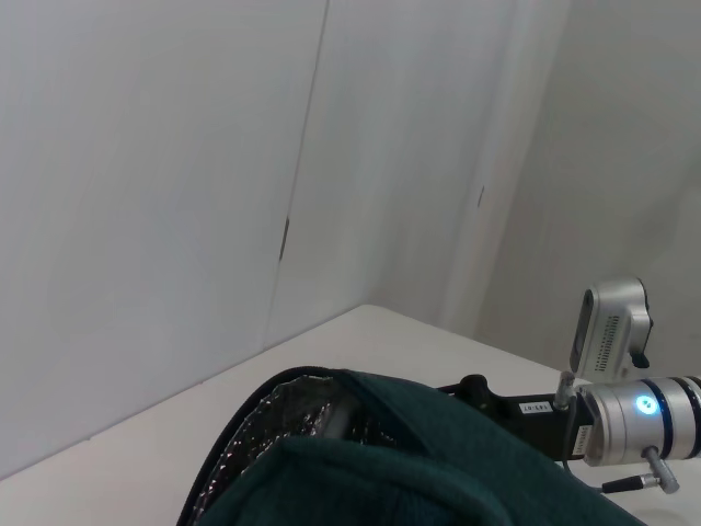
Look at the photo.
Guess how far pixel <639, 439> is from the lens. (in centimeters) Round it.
46

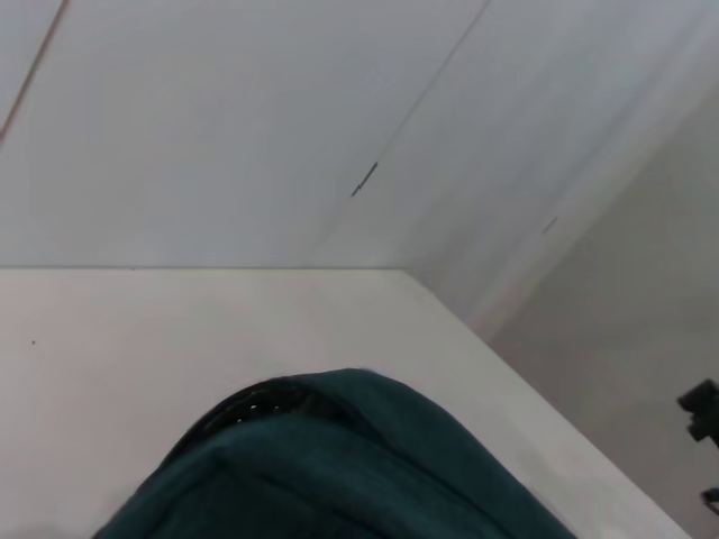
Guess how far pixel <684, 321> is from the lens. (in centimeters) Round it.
167

